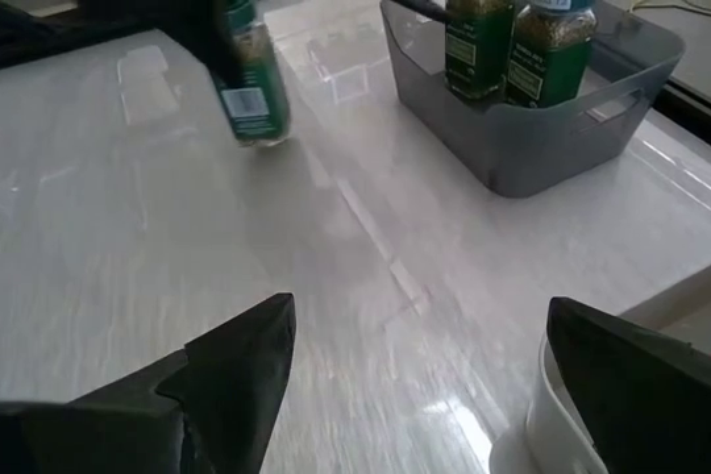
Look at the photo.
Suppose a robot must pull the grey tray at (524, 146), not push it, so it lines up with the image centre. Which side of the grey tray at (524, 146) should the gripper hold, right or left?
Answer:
left
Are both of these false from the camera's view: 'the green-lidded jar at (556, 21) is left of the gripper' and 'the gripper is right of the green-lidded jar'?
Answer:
yes
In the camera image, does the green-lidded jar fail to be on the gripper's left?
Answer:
yes
